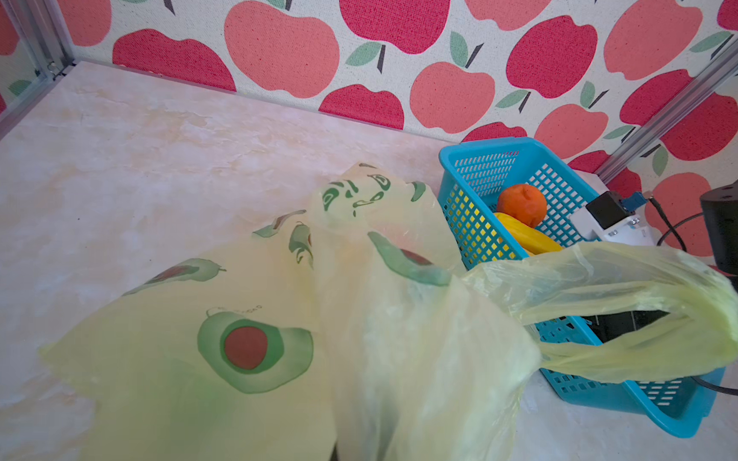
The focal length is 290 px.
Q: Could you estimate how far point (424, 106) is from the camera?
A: Roughly 0.600 metres from the viewpoint.
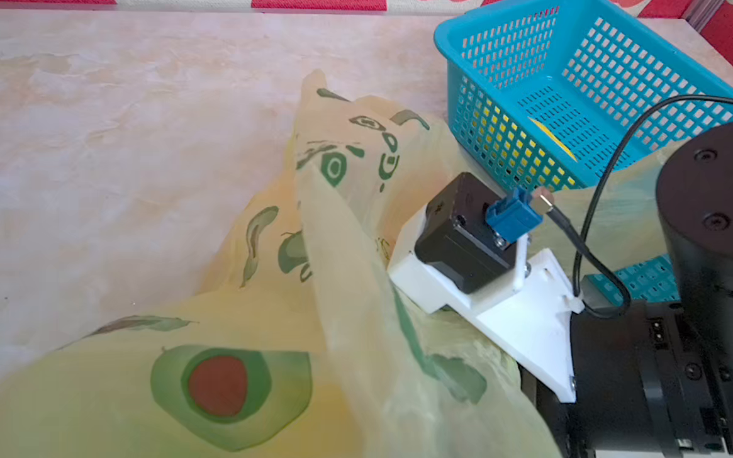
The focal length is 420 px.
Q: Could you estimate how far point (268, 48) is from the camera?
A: Roughly 0.482 metres from the viewpoint.
